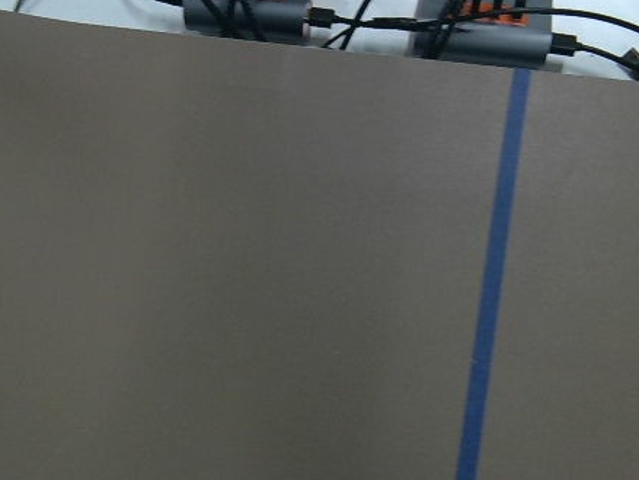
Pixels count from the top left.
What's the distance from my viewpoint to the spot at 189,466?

35.7 cm

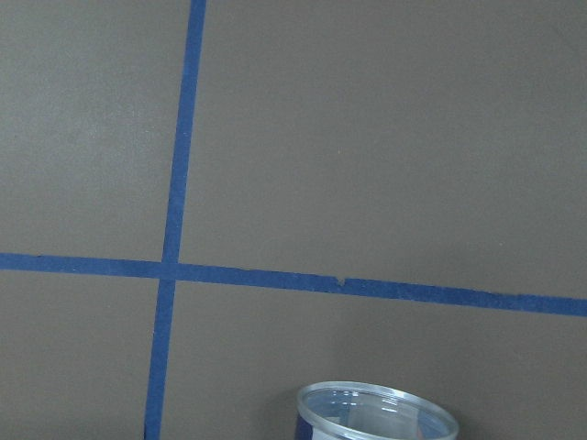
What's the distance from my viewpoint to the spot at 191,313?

25.3 cm

